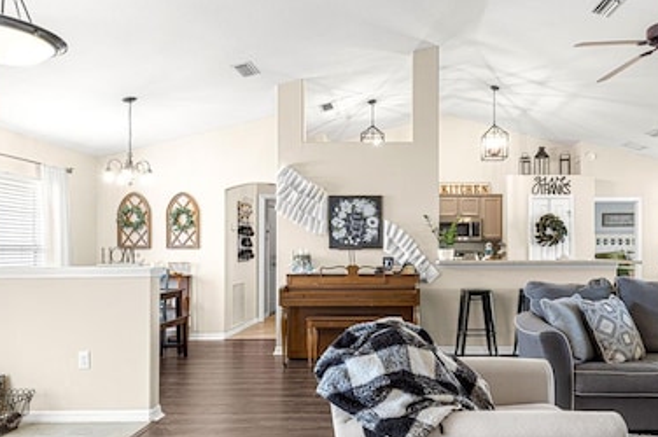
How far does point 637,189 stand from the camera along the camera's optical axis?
351 inches

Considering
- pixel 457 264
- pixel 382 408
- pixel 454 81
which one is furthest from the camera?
pixel 454 81

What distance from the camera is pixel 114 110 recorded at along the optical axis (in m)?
6.29

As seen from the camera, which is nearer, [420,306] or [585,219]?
[420,306]

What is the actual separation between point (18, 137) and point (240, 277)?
3125 mm

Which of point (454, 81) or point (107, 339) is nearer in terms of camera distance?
point (107, 339)

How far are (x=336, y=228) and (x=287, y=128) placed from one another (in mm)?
1207

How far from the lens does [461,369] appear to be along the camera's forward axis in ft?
7.62

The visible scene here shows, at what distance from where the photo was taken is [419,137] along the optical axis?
627 centimetres

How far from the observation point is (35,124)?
6.22 m

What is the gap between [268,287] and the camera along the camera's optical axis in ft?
31.4

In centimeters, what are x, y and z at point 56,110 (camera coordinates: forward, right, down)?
(596, -253, -101)

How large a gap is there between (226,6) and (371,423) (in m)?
3.55

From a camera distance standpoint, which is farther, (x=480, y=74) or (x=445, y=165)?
(x=445, y=165)

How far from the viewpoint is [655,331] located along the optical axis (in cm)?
359

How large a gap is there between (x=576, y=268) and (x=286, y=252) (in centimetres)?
312

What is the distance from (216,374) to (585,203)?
5.98m

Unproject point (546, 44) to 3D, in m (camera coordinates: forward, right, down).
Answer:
(5.50, 2.10, -1.68)

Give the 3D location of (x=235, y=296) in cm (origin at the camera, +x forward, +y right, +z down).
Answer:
(799, -121, 105)

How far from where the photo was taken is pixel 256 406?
4.29 meters

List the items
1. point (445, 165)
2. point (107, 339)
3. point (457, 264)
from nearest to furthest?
point (107, 339), point (457, 264), point (445, 165)

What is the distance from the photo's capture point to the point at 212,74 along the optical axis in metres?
5.81

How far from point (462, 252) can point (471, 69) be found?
313cm
